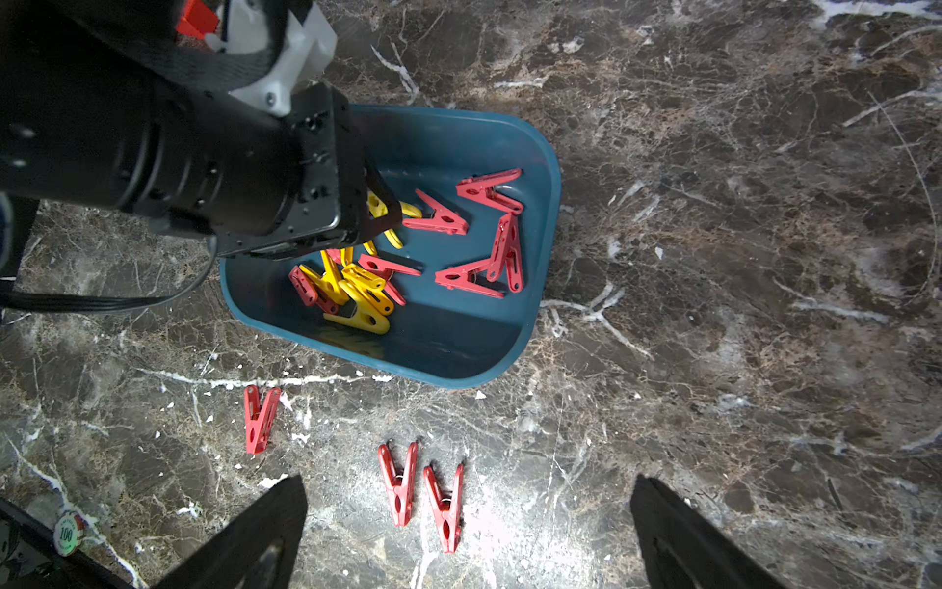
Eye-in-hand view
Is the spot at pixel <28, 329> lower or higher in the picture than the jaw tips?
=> The spot at pixel <28, 329> is higher in the picture.
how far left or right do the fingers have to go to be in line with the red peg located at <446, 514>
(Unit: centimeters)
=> Probably 1.5 centimeters left.
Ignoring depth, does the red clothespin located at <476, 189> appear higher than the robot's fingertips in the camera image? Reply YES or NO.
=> YES.
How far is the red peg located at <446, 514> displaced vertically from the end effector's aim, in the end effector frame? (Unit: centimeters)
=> I'd say 14.8 centimeters down.
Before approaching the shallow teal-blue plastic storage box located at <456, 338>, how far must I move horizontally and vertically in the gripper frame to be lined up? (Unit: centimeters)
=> Shift 0.9 centimeters left and 5.4 centimeters down.
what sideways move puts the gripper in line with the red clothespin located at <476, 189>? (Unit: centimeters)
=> Approximately 0.6 centimeters right.
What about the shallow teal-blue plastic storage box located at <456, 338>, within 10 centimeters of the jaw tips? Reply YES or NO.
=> NO
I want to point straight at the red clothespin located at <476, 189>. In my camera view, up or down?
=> That's a move up.
